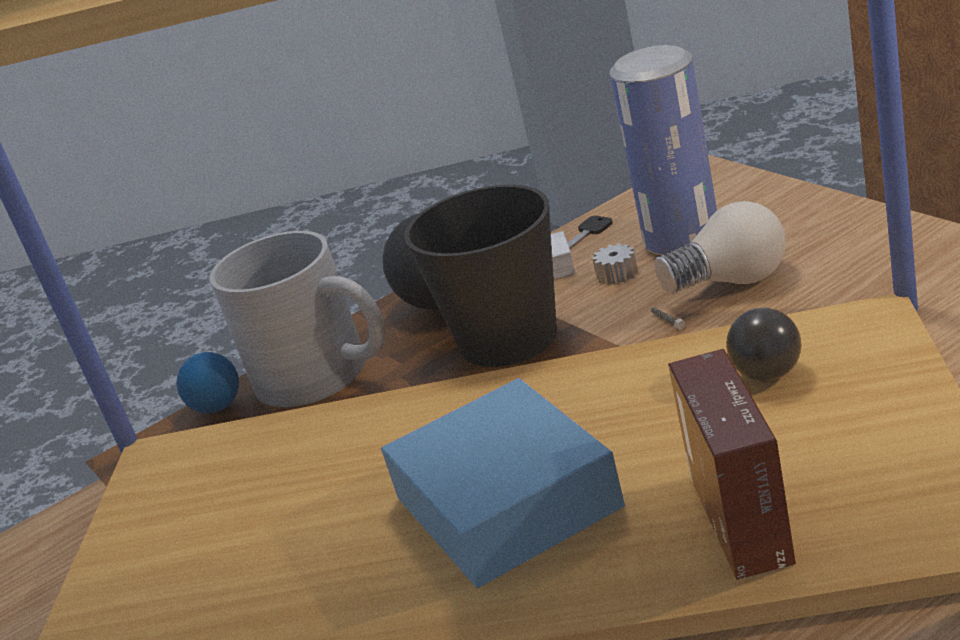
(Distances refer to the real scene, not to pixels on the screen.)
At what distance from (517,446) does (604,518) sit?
0.182 feet

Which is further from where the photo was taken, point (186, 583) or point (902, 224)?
point (902, 224)

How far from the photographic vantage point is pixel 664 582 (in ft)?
1.868

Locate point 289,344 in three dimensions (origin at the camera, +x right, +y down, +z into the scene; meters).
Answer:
(-0.118, 0.015, 0.780)

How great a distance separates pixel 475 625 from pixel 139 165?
3.071m

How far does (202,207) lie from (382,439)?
9.535 ft

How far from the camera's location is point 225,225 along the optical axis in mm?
3487

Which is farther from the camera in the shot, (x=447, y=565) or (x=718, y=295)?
(x=718, y=295)

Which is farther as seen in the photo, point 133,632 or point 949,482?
point 133,632

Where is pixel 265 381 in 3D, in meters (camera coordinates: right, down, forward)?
(-0.136, 0.039, 0.799)

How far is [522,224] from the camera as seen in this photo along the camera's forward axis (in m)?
0.803

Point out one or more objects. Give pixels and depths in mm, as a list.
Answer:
- cup (494, 280): 742 mm
- bolt (670, 319): 776 mm

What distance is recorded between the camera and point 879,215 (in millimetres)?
834

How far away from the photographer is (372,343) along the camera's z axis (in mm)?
781

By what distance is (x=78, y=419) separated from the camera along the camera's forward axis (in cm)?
273.7

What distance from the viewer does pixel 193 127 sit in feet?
11.147

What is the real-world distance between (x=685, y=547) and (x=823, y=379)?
14.4 centimetres

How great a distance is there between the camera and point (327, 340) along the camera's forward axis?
0.790 meters
